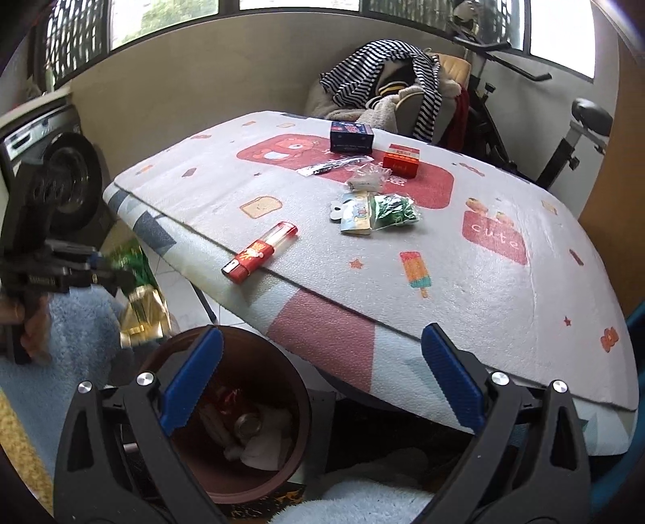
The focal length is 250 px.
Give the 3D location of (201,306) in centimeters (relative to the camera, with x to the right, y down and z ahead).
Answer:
(-41.6, 16.4, 76.8)

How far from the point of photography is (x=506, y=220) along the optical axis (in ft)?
0.921

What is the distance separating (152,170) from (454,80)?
1095mm

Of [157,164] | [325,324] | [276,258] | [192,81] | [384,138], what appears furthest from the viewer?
[192,81]

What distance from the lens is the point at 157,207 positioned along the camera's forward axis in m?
0.293

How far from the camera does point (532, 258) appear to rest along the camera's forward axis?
8.79 inches

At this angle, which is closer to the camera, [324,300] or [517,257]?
[324,300]

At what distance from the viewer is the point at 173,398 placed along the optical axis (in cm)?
6.1

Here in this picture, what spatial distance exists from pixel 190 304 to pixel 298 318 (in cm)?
74.9

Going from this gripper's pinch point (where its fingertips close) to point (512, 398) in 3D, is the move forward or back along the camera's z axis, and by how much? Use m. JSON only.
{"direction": "back", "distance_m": 0.078}

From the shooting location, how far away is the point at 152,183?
1.159 ft

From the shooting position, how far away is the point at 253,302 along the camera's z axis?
0.192 meters

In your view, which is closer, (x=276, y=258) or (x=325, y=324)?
(x=325, y=324)

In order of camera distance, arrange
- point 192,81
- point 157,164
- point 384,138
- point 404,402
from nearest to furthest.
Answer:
point 404,402, point 157,164, point 384,138, point 192,81

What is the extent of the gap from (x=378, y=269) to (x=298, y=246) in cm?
7.7

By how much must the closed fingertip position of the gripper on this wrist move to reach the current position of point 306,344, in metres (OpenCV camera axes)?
(-0.013, 0.024, 0.040)

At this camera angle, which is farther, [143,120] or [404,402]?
[143,120]

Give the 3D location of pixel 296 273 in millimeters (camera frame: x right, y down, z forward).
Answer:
(-22, 12, 207)

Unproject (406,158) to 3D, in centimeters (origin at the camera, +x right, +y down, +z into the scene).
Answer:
(13.3, -15.8, 35.4)

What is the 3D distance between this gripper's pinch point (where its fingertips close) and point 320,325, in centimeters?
4.9

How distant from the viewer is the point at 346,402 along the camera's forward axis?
0.494m

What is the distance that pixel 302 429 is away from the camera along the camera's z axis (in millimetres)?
240

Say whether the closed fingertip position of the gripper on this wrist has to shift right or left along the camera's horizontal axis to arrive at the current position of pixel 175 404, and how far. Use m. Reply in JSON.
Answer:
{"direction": "left", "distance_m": 0.050}

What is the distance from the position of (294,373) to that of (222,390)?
21.6 centimetres

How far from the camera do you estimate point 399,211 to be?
0.248 m

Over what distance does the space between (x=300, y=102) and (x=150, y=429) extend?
1326 mm

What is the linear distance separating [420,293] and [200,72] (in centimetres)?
128.6
